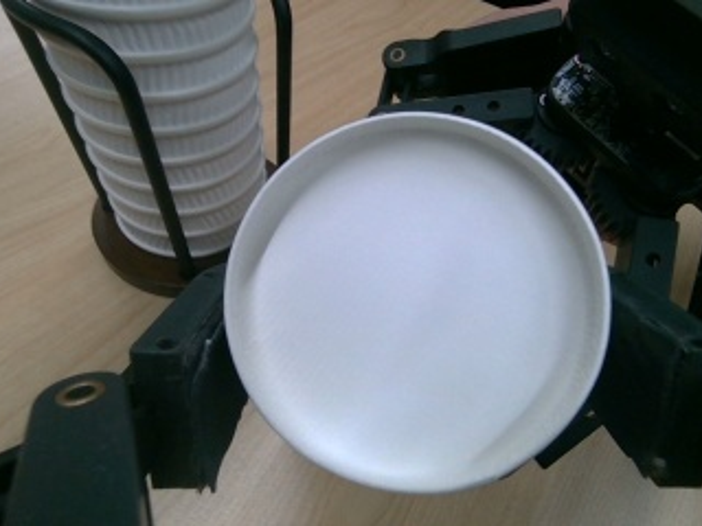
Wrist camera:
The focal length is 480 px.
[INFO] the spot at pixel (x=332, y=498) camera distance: 188 mm
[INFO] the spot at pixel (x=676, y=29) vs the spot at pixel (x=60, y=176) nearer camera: The spot at pixel (x=676, y=29)
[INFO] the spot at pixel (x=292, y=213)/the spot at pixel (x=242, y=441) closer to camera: The spot at pixel (x=292, y=213)
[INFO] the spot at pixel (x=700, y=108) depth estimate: 94 mm
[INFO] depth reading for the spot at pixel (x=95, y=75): 163 mm
